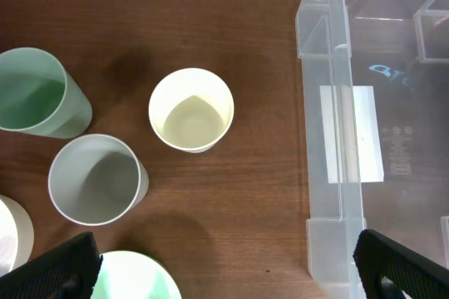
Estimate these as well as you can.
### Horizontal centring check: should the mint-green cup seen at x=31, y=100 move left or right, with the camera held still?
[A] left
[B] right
B

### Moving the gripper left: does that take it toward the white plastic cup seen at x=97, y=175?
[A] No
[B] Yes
B

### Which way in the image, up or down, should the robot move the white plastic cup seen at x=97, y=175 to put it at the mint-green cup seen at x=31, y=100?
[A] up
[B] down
A

